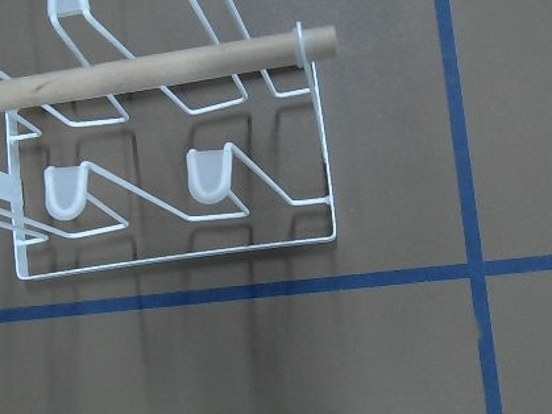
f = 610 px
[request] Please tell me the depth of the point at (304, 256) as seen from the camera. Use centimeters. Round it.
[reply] About 42 cm from the camera.
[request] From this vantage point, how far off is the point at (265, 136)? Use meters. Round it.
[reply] 0.43 m from the camera.
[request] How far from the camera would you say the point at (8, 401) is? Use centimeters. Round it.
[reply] About 43 cm from the camera.
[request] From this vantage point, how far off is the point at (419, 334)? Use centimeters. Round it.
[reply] It's 40 cm away.
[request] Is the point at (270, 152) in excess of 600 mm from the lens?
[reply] No.
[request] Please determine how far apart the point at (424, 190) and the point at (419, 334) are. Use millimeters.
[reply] About 96 mm, straight-line.
